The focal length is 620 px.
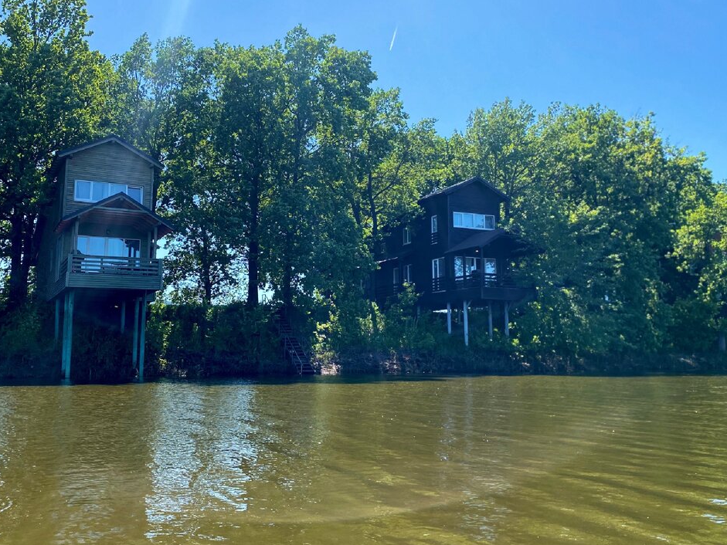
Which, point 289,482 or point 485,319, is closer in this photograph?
point 289,482

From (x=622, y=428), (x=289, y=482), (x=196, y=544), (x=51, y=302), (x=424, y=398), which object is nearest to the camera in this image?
(x=196, y=544)

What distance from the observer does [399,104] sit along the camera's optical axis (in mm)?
43532

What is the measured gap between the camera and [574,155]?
4722 cm

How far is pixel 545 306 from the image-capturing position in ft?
128

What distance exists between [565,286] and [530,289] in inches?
147

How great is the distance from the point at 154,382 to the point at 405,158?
2617 cm

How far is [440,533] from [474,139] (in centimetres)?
4641

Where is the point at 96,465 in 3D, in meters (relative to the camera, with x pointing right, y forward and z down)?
(-3.60, 8.30, 2.61)

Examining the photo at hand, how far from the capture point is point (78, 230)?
27413 mm

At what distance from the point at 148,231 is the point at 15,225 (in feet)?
28.8

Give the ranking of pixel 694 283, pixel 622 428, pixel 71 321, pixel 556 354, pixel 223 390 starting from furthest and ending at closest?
pixel 694 283
pixel 556 354
pixel 71 321
pixel 223 390
pixel 622 428

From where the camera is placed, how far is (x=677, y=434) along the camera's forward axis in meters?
11.3

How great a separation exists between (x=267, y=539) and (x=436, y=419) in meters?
8.20

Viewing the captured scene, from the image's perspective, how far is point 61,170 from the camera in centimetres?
3096

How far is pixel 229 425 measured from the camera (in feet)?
40.6

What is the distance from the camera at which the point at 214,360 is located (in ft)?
99.6

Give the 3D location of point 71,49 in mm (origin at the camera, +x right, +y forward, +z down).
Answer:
(-16787, 34720, -12816)

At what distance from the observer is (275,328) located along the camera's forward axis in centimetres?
3474

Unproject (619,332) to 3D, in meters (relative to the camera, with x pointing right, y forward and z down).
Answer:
(16.03, 40.19, 3.74)

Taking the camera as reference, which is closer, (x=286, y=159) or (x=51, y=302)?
(x=51, y=302)

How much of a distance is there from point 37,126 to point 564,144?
35895 millimetres

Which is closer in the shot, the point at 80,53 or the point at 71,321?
the point at 71,321
